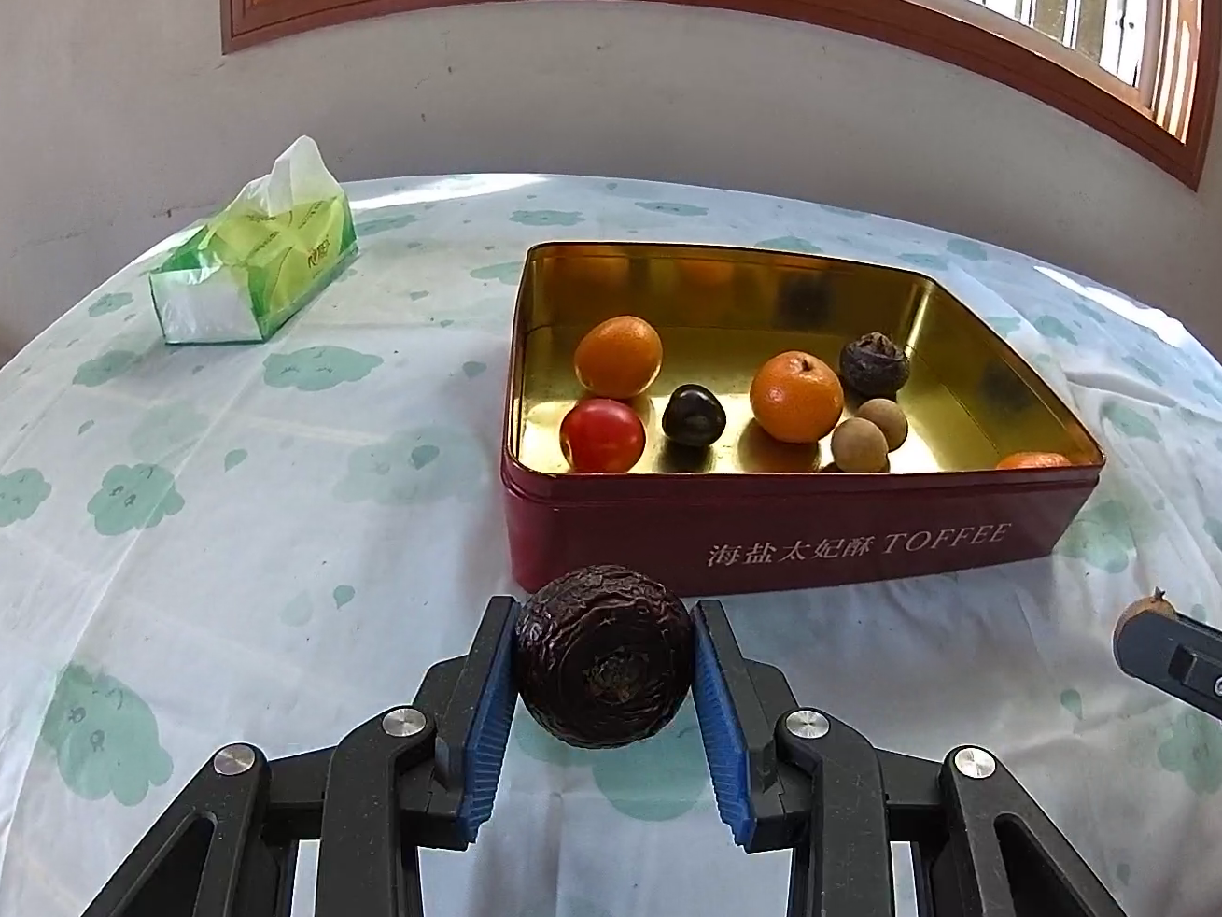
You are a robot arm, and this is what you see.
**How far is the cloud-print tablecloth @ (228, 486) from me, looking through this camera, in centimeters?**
20.3 centimeters

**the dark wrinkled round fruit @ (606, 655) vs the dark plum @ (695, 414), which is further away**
the dark plum

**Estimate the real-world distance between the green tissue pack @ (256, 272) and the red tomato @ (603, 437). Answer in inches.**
9.1 inches

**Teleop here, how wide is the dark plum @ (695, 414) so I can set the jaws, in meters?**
0.025 meters

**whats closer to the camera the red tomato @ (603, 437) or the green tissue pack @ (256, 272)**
the red tomato

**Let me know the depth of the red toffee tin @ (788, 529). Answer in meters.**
0.161 meters

